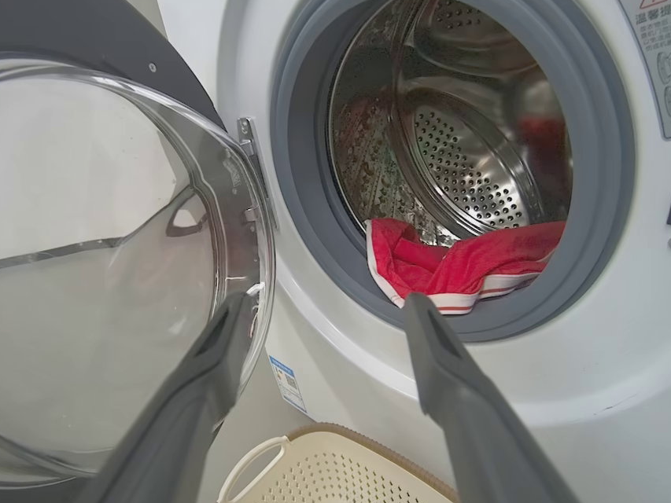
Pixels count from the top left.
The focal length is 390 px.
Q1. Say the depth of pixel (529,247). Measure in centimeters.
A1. I'd say 38 cm.

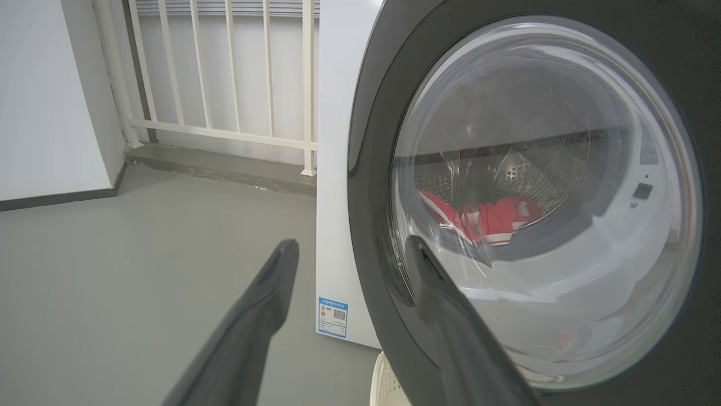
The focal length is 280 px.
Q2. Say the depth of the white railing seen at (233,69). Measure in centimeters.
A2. I'd say 103 cm.

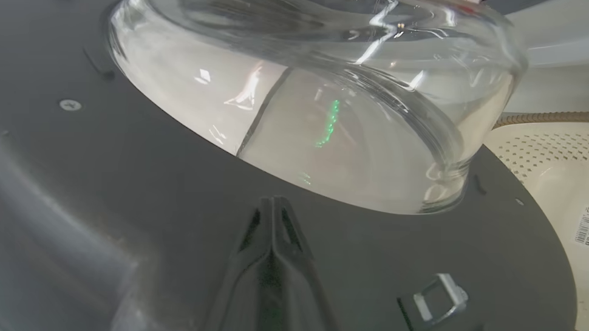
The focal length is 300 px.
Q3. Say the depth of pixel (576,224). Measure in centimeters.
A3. I'd say 41 cm.

